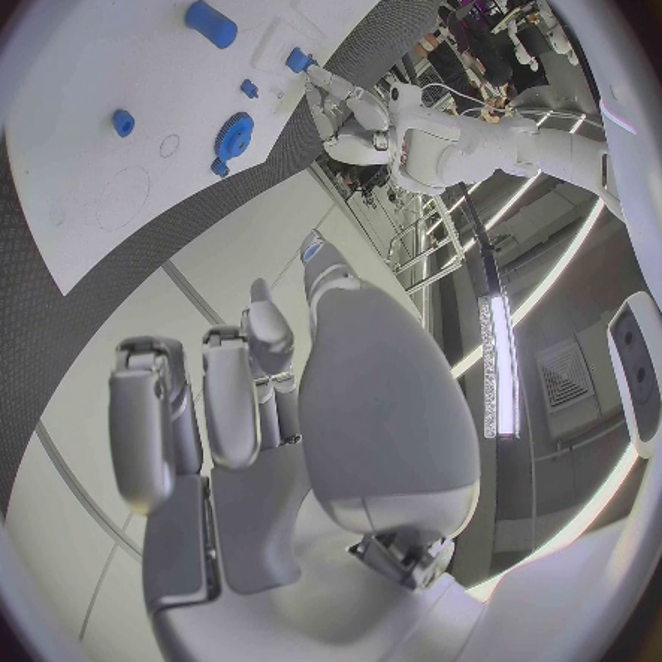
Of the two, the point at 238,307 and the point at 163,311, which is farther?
the point at 238,307

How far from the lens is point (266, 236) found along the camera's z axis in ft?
3.307

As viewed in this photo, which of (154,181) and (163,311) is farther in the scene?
(163,311)

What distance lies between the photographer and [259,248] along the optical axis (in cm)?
98.2

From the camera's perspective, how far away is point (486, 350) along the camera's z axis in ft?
1.784

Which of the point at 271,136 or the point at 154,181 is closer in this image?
the point at 154,181

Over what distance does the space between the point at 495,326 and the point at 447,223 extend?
86.5cm

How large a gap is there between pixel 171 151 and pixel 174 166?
0.070 feet

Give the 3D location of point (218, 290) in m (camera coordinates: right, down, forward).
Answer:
(-0.522, -0.149, 0.839)

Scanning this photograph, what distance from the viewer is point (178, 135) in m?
0.125

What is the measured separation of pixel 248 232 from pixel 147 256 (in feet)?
2.653

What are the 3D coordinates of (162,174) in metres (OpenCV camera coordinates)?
(-0.180, -0.136, 0.141)

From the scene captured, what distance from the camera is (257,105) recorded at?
0.190 meters

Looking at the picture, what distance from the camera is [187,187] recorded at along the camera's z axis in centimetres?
19.9

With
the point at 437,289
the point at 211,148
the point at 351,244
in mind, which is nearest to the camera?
the point at 211,148

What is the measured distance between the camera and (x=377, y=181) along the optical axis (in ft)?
5.775

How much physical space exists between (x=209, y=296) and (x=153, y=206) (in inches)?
28.78

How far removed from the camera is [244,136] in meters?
0.200

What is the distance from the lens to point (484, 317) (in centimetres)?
56.3

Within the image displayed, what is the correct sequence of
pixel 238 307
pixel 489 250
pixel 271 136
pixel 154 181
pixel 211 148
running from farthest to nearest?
pixel 238 307 > pixel 489 250 > pixel 271 136 > pixel 211 148 > pixel 154 181

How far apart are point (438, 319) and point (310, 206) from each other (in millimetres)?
2372

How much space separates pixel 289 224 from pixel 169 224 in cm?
95.0

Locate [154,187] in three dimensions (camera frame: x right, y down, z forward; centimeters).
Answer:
(-19.1, -12.6, 14.3)
